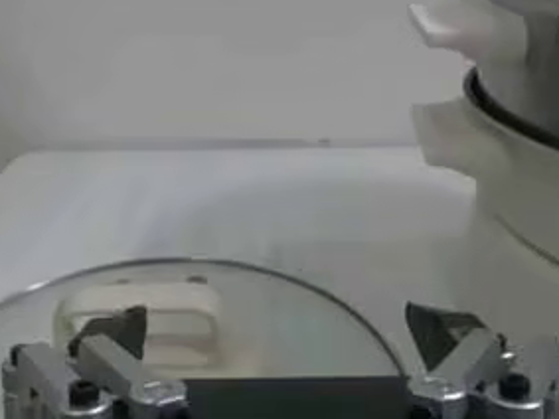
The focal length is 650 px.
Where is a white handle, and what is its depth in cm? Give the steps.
Pixel: (465, 24)
Endpoints: (415, 28), (524, 28)
Apparent span = 524 - 415 = 109 px
Actual span ~ 4.8 cm
Distance from the camera = focal length * actual span / apparent span = 650 * 4.8 / 109 = 28.6 cm
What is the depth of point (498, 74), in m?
0.32
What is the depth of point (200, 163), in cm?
65.5
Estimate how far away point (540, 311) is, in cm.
31.1
